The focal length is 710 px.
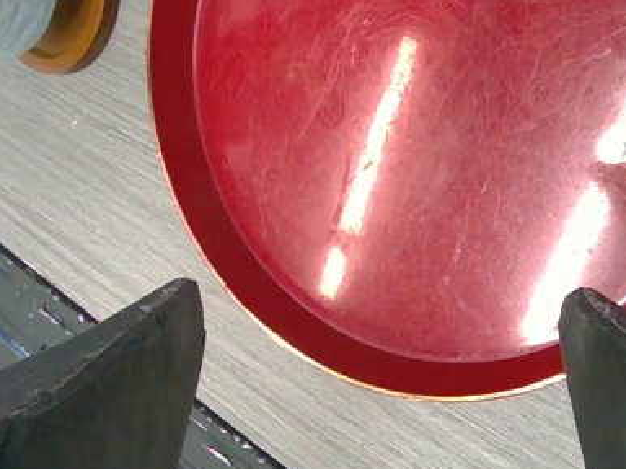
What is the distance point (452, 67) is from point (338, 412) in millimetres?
191

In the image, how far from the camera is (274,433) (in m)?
0.410

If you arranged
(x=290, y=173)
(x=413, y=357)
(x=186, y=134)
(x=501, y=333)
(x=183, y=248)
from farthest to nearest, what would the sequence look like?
1. (x=183, y=248)
2. (x=186, y=134)
3. (x=290, y=173)
4. (x=413, y=357)
5. (x=501, y=333)

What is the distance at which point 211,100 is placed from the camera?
397mm

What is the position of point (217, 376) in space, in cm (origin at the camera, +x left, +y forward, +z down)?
(5.5, 43.0, 8.4)

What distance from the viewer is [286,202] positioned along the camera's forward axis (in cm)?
37.7

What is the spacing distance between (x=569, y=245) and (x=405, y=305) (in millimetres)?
88

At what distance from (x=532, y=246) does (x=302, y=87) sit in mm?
143

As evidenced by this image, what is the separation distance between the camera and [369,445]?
0.371 metres

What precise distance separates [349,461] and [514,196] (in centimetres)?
17.3

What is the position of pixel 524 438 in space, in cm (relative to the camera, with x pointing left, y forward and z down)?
(-9.8, 31.9, 9.5)

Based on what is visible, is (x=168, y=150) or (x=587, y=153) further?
(x=168, y=150)

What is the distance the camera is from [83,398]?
9.6 cm

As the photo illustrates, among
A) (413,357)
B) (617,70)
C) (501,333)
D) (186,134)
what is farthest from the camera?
(186,134)

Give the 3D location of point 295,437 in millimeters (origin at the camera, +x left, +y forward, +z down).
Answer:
(8, 401, 113)

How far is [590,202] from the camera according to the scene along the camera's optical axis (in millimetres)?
283

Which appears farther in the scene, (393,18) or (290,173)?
(290,173)

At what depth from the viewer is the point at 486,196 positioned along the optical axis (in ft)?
1.019

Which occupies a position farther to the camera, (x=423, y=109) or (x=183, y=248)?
(x=183, y=248)

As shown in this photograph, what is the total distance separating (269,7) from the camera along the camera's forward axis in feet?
1.200

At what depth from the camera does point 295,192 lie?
1.222 ft

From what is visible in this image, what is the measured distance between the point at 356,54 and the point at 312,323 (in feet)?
0.454

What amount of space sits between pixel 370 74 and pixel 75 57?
206mm
